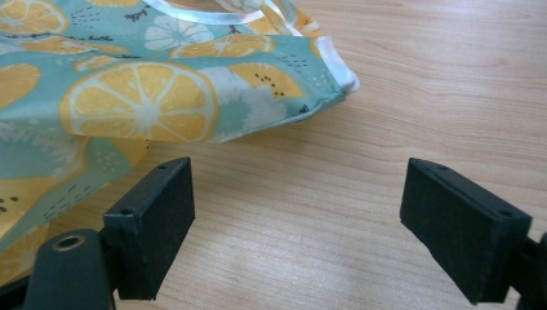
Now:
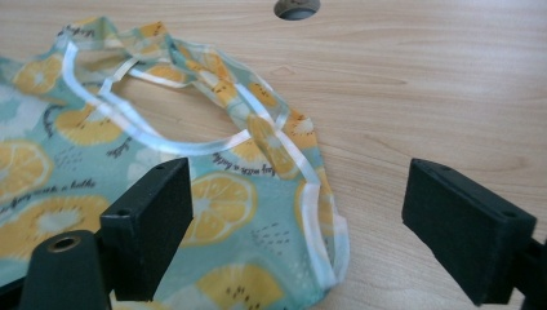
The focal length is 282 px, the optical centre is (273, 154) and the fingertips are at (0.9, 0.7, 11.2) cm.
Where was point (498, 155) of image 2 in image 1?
[482, 56]
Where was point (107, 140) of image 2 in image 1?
[126, 5]
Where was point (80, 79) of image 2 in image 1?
out of view
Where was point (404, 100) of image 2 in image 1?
[400, 17]
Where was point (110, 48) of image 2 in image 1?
out of view
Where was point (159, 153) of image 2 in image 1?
[177, 19]
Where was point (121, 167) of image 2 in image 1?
[139, 29]
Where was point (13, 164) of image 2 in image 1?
[28, 17]
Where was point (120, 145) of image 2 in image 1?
[139, 11]
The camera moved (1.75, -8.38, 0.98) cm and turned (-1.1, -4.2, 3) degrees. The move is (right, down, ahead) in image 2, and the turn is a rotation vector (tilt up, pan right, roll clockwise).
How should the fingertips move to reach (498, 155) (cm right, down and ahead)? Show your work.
Same point in image 1: (482, 56)
Lens distortion: small
With the camera's turn undone = (482, 56) rotated by (1.1, 4.2, -3) degrees = (512, 32)
Parallax in y = 32 − 155 = -123 px
Pixels from centre = 32 − 154 = -122 px
Depth = (focal length × move down − pixels from centre × move ahead) ÷ parallax = (282 × (-8.38) − (-122) × 0.98) ÷ (-123) = (-2363.16 − (-119.56)) ÷ (-123) = -2243.6 ÷ (-123) = 18.2 cm
Right of the camera ≈ 14.8 cm
Down from the camera ≈ 0.1 cm
From the fingertips = (right, down, depth) − fingertips = (14.8, 0.1, 18.2) − (0.9, 0.7, 11.2) = (13.9, -0.6, 7.0) cm
Between the fingers? no
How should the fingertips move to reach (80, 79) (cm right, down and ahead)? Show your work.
Same point in image 1: out of view, so can't triangulate
Estimated depth ≈ 22.4 cm
Right of the camera ≈ -15.5 cm
Down from the camera ≈ -6.1 cm
From the fingertips = (right, down, depth) − fingertips = (-15.5, -6.1, 22.4) − (0.9, 0.7, 11.2) = (-16.4, -6.8, 11.2) cm
Between the fingers? no
